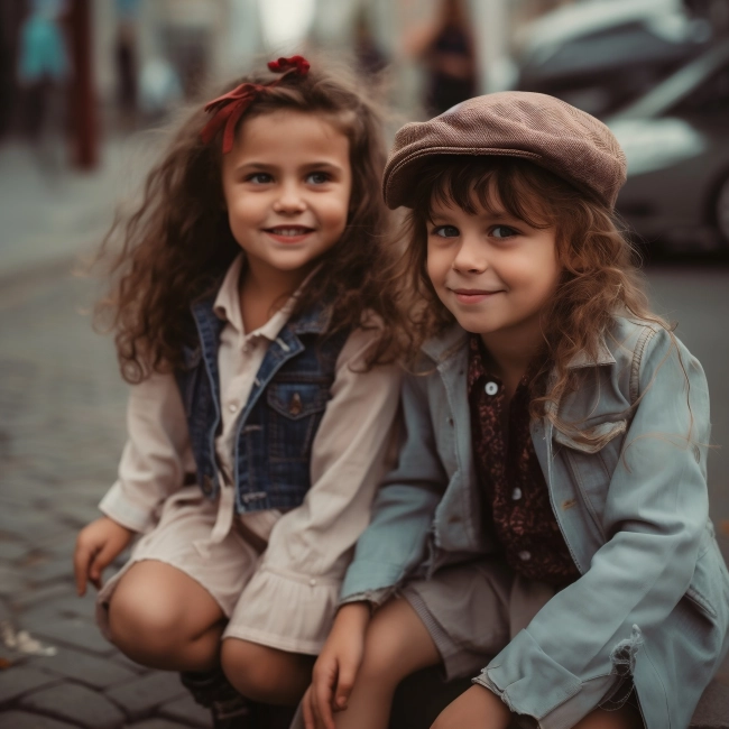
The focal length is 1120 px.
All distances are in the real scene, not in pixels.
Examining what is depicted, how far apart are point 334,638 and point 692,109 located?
7154 millimetres

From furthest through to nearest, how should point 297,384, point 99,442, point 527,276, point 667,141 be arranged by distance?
point 667,141, point 99,442, point 297,384, point 527,276

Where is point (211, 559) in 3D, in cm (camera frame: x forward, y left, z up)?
(247, 34, -43)

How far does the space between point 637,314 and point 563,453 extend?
0.96 ft

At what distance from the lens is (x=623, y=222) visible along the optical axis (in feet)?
7.30

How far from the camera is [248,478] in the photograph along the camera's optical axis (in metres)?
2.46

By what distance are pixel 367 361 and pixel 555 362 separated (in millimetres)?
483

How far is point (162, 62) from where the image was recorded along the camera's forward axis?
98.5 ft

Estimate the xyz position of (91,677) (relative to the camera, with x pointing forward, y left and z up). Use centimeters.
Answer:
(270, 66, -76)

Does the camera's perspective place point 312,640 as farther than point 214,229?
No

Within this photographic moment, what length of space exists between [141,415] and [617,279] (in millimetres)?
1196

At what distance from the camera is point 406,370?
2.34m

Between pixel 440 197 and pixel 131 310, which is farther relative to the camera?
pixel 131 310

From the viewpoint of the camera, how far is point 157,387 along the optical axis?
2.66 metres

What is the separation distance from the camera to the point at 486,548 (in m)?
2.33

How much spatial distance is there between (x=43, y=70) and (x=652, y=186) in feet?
31.4

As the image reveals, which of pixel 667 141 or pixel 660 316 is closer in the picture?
pixel 660 316

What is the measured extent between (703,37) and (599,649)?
903cm

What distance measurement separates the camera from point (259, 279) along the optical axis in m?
2.63

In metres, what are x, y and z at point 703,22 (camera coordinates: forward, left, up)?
(10.18, -3.09, 3.11)

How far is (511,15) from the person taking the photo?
42.7 metres

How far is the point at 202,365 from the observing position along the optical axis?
2572mm

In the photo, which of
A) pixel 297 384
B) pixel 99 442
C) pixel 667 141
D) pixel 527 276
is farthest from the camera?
pixel 667 141
